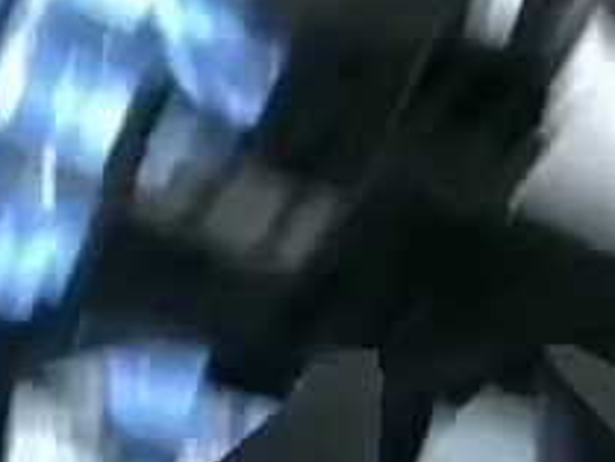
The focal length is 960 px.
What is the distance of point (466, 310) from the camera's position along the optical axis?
8.77 inches

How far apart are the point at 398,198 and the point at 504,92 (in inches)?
2.69

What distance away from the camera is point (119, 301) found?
0.22 metres

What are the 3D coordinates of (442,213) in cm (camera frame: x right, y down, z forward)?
(3.2, -0.4, 22.6)

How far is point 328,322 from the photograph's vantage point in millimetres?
229

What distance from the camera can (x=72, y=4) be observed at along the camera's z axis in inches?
109.96

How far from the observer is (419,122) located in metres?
0.27

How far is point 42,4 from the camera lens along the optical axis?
2752 millimetres

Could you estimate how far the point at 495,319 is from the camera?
0.22 metres

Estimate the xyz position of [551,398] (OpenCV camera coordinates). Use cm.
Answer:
(2.4, 1.6, 9.1)

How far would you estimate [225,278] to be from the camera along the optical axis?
227 millimetres

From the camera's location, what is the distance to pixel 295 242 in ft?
0.77

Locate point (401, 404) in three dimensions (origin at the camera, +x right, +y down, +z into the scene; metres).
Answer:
(0.023, 0.041, 0.226)
